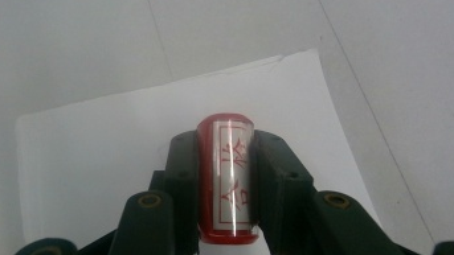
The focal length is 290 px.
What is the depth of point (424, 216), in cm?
13.1
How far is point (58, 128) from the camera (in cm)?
13.9
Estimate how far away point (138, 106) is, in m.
0.142
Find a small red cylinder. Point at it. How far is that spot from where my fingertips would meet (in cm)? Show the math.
Where the fingertips would meet: at (221, 161), depth ≈ 11.2 cm
Small red cylinder: at (225, 130), depth ≈ 10.0 cm
Forward = object depth - fingertip depth = 10.0 - 11.2 = -1.2 cm
Right of the fingertips ≈ 0.0 cm
Down from the fingertips ≈ -1.2 cm
Straight-line distance = sqrt(forward^2 + right^2 + down^2) = sqrt((-1.2)^2 + 0.0^2 + (-1.2)^2) = 1.7 cm
